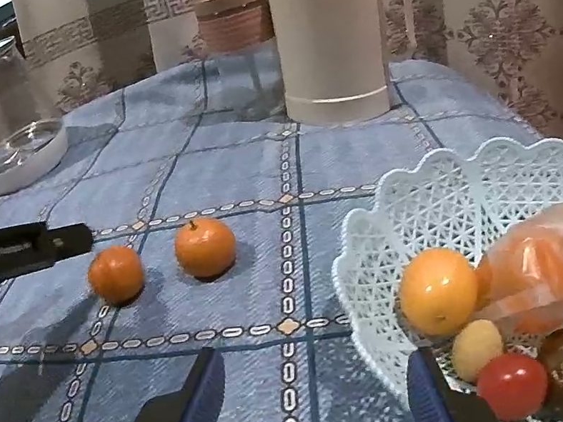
the large orange fruit near column 437, row 284 real width ... 4 cm
camera range to the fruit basket ... 25 cm
range the thin plastic bag near column 540, row 274 to the large orange fruit near column 437, row 284 ... 5 cm
the thin plastic bag depth estimate ... 16 cm
